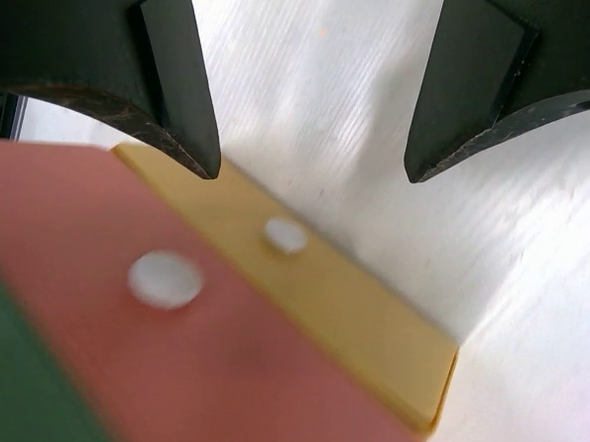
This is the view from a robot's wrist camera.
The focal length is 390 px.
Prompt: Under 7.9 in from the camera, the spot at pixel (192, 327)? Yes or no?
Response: yes

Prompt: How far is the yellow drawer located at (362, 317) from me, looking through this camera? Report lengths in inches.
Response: 6.3

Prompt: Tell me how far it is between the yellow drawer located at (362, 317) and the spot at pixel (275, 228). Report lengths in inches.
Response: 2.2

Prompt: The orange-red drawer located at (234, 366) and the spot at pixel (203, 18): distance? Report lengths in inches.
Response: 8.7

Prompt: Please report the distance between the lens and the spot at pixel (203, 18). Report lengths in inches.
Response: 9.6

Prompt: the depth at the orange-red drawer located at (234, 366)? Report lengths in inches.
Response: 4.3

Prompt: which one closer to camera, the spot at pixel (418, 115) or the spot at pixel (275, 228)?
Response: spot at pixel (418, 115)

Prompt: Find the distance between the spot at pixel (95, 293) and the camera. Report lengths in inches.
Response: 4.3

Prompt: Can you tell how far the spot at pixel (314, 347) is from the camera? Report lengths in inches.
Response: 5.2

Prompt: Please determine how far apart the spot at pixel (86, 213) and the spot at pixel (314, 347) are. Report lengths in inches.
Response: 3.6

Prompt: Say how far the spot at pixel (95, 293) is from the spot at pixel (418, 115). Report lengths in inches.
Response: 4.6

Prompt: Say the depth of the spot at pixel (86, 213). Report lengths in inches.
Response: 5.3

